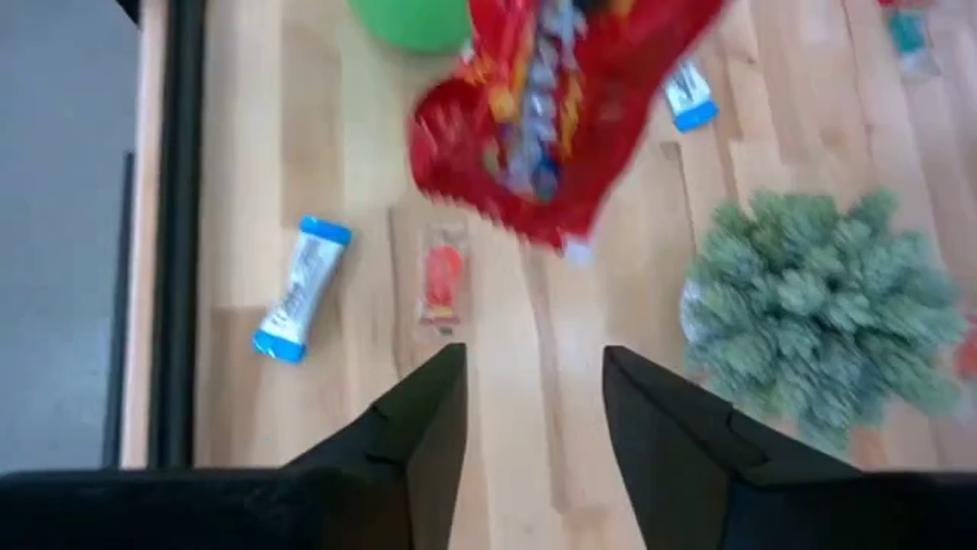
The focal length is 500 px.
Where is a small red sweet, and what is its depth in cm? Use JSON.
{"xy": [443, 281], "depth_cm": 34.8}
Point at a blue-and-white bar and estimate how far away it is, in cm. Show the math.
Pixel: (299, 287)
Edges: (273, 358), (329, 222)
Apparent size = √((329 - 273)² + (358 - 222)²) = 147 px
True size ≈ 9.6 cm
Distance from the camera = focal length × true size / apparent size = 500 × 9.6 / 147 = 32.7 cm
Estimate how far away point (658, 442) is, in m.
0.079
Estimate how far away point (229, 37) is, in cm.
36.1
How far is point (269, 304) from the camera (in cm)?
33.2
